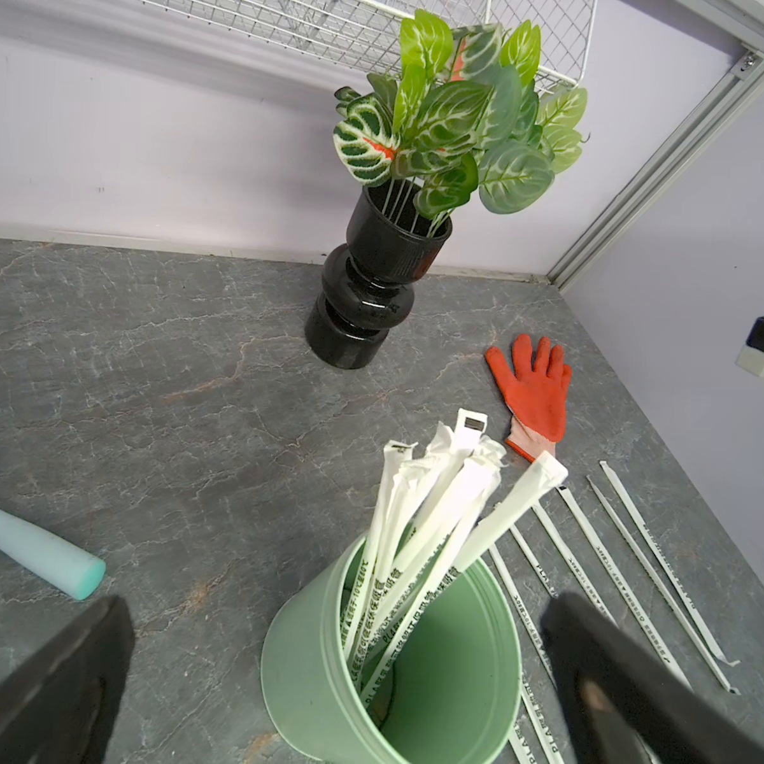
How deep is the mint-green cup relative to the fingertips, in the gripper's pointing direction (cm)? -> 7.2 cm
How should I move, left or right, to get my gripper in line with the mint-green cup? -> right
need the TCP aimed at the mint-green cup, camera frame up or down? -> down
